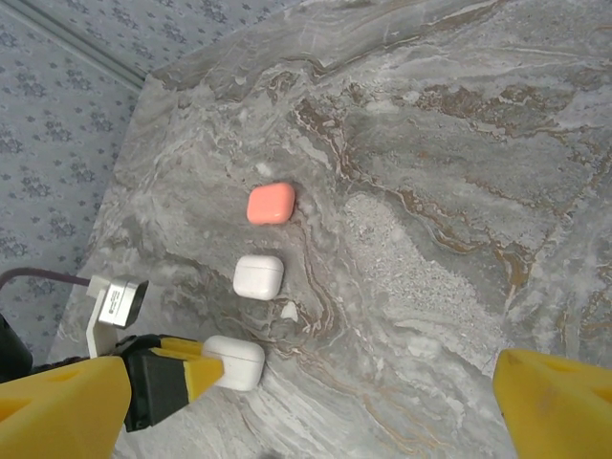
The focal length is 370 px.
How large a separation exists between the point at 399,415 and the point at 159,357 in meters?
0.182

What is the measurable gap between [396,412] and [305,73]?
38.1 centimetres

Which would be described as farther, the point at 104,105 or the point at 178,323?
the point at 104,105

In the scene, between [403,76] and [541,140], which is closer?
[541,140]

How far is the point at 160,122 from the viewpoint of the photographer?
666 millimetres

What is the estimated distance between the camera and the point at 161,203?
0.575 meters

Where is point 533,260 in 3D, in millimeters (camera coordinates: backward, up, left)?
(-249, -21, -151)

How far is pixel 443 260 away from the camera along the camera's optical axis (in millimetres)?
285

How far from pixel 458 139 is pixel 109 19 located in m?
0.675

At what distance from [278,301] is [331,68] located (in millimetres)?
271

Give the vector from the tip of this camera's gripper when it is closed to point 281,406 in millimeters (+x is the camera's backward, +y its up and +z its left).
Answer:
(-239, -124, 25)

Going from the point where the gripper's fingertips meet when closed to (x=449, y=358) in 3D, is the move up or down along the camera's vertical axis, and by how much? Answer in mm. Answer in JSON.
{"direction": "down", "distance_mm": 55}

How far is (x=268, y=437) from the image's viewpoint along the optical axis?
332 millimetres

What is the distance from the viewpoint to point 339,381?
307mm

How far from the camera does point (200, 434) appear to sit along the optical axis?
1.252 ft

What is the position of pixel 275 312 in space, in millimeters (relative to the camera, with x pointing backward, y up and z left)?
(-370, -82, 32)

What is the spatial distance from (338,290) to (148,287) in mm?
315

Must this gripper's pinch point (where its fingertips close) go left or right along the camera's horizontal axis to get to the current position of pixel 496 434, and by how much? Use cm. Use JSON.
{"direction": "right", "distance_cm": 11.7}

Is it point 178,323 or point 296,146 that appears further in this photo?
point 178,323

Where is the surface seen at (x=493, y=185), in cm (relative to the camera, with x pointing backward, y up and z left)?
(-27.9, 3.2, -14.0)

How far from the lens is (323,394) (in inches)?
12.28

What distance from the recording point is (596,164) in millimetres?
243

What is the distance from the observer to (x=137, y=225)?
0.601 meters

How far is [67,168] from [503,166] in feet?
2.524

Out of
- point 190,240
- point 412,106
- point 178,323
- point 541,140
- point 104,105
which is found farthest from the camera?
point 104,105

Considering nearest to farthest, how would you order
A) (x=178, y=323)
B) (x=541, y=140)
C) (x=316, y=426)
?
(x=541, y=140) < (x=316, y=426) < (x=178, y=323)

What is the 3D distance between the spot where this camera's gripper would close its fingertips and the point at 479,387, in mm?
201
